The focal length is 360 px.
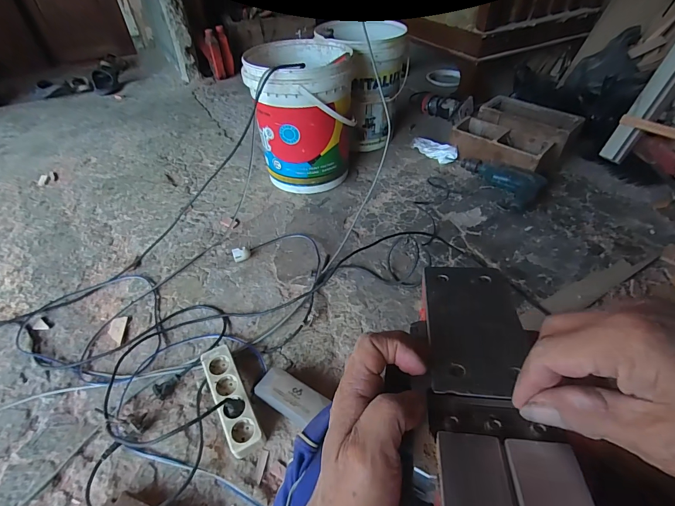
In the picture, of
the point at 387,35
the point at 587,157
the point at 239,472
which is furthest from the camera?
the point at 587,157

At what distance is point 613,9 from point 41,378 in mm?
2184

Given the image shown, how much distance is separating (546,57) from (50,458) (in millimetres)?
2207

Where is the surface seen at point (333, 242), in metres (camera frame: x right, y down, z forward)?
(-0.010, -0.028, 0.982)

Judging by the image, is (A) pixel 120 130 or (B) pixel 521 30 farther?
(A) pixel 120 130

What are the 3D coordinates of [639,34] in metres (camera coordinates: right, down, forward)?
(1.097, -0.793, 1.293)

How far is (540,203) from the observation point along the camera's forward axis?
1039 millimetres

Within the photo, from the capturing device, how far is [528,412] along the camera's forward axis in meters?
0.21

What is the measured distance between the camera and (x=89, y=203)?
1.17 m

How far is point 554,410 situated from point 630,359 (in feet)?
0.19

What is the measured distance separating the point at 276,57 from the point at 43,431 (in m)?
1.09

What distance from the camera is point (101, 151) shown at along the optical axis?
1388 mm

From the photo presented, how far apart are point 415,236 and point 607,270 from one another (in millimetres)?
456

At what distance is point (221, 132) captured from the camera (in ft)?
4.85

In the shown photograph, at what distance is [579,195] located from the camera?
1065 mm

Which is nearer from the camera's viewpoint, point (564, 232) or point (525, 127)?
point (564, 232)

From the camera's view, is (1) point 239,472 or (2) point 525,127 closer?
(1) point 239,472

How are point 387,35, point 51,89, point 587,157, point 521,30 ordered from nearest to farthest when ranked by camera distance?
point 387,35
point 587,157
point 521,30
point 51,89

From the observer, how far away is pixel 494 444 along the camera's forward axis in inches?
8.32

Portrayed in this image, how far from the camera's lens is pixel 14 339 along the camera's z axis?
795 millimetres

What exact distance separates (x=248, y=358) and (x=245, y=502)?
250 mm

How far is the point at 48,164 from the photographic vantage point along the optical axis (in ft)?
4.37

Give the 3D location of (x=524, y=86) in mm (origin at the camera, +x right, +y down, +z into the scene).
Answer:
(656, -586, 1253)
